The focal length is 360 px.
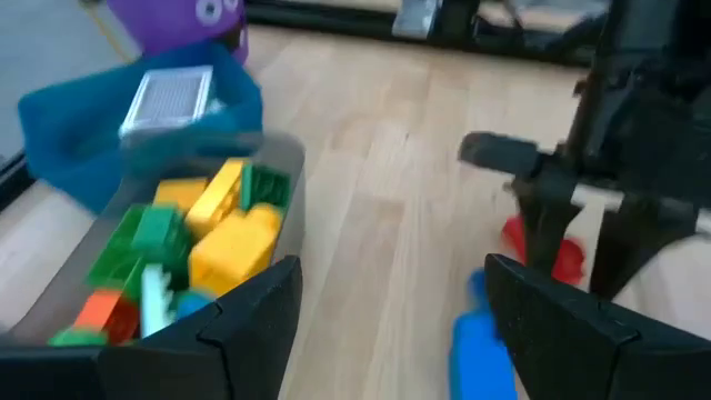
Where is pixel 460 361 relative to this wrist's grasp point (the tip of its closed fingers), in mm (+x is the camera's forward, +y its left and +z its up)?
(105, -51, -75)

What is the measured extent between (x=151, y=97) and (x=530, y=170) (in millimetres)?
329

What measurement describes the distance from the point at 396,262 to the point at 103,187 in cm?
24.3

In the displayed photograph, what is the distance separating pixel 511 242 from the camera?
30.0 centimetres

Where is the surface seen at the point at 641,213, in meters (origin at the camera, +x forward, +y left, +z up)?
(0.219, -0.174, -0.006)

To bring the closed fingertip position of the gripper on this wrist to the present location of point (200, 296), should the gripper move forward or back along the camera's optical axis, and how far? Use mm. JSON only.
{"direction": "forward", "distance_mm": 85}

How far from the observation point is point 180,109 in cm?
32.1

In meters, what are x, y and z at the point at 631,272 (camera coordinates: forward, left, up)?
(0.228, -0.175, -0.044)

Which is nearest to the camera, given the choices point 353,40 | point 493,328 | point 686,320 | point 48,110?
point 493,328

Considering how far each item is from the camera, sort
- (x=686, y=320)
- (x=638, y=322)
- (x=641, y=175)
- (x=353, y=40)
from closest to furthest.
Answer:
(x=638, y=322)
(x=641, y=175)
(x=686, y=320)
(x=353, y=40)

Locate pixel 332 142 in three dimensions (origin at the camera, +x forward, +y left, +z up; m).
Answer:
(0.382, 0.027, 0.065)

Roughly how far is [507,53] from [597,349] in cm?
50.6

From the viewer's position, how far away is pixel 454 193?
33.7cm

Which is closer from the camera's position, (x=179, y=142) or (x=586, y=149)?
(x=586, y=149)

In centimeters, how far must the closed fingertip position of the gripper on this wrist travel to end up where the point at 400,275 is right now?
18.1

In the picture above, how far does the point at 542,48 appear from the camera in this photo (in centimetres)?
46.9

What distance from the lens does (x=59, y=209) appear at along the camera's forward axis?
0.323 metres

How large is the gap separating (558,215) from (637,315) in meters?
0.159

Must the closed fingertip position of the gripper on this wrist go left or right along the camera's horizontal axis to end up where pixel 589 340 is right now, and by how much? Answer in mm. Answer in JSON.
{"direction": "right", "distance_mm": 32}

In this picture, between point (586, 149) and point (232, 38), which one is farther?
point (232, 38)

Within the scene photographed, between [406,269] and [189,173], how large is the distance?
0.643 ft

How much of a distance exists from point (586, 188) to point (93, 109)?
429mm

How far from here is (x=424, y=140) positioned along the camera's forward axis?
1.262ft

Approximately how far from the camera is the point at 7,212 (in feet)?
1.052

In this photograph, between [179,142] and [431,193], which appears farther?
[431,193]

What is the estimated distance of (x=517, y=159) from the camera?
8.08 inches

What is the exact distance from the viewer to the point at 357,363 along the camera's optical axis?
24.2 centimetres
